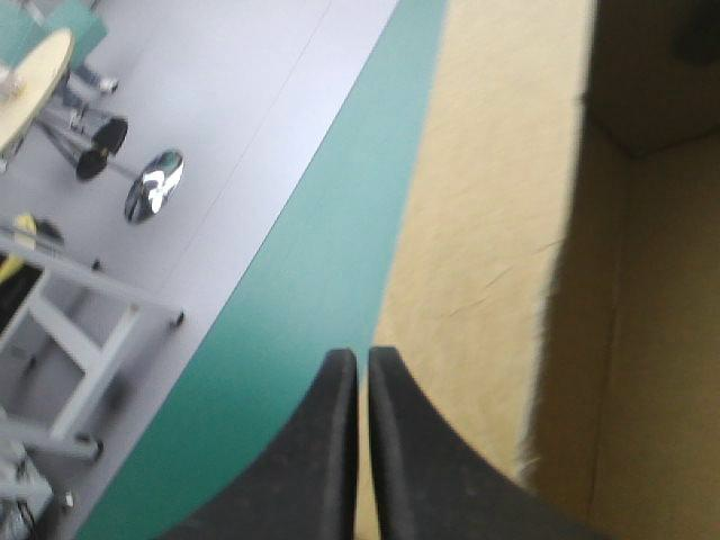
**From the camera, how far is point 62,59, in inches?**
79.1

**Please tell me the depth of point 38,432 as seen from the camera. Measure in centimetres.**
176.6

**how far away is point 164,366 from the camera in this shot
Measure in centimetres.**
194.3

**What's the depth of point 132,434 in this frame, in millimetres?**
1853

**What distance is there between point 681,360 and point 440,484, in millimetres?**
311

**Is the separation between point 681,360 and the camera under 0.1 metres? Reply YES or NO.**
NO.

